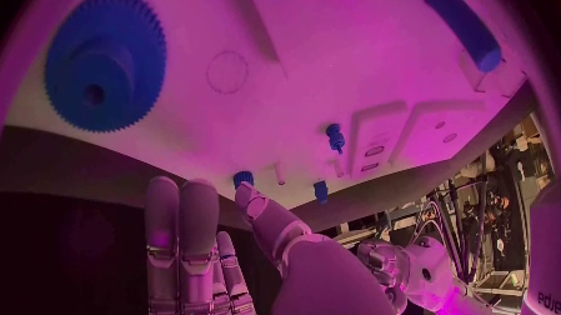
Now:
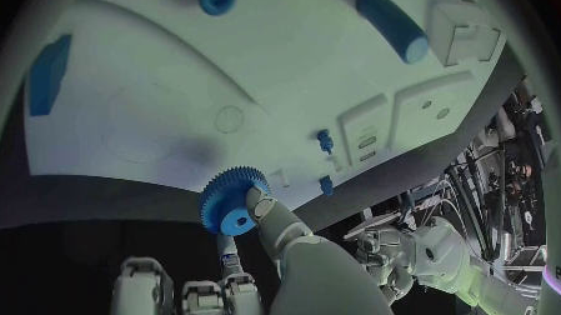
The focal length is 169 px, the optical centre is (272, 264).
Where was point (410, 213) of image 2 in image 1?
[387, 231]
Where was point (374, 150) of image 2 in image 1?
[377, 161]
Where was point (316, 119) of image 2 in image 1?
[333, 108]
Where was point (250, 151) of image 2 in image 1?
[246, 129]
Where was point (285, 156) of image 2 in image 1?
[285, 147]
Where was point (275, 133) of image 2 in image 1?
[282, 111]
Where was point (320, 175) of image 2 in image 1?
[316, 179]
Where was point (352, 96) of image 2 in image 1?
[376, 93]
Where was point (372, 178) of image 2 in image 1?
[364, 191]
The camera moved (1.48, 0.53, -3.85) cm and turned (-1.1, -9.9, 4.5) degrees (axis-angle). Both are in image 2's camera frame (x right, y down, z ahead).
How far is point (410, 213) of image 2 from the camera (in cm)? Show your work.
In image 1: (387, 231)
Lens distortion: too large to triangulate
Depth by eye ~ 109.5 cm
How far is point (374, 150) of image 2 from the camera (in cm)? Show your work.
In image 1: (377, 161)
Lens distortion: too large to triangulate
Depth by eye ~ 18.9 cm
